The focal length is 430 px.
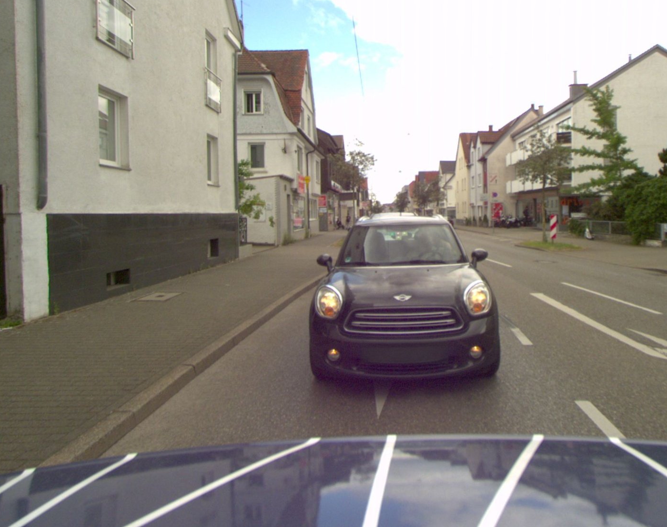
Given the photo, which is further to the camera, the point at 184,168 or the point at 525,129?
the point at 525,129

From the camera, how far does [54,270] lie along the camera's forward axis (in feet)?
23.2

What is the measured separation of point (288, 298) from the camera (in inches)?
345

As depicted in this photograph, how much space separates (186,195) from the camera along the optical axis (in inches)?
441

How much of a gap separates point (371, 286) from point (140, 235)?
255 inches

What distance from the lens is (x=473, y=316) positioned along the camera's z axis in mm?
3718

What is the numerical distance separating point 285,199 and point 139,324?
1575 cm

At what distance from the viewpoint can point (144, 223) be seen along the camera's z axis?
9.39 metres

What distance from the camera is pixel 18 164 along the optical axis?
6.33 m

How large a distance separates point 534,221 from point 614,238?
62.9 ft

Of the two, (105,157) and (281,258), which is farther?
(281,258)

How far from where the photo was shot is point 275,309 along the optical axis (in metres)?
7.83

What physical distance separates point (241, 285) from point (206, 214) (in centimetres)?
292

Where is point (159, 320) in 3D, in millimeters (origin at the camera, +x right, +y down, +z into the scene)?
(-2618, 834, 7315)

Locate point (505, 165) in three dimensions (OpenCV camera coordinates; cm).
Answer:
(1783, -1007, 4175)

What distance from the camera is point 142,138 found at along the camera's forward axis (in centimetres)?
915

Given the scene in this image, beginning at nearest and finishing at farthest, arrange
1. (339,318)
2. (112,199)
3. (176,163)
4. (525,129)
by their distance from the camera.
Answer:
(339,318) → (112,199) → (176,163) → (525,129)

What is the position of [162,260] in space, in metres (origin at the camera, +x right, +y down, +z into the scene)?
(-3.63, -0.12, 10.17)

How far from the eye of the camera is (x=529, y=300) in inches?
308

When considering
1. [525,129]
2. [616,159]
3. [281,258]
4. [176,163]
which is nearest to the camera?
[176,163]

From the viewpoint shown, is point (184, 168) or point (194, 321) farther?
point (184, 168)

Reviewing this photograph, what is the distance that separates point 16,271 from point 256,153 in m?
18.4

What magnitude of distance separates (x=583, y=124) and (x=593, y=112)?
103 cm
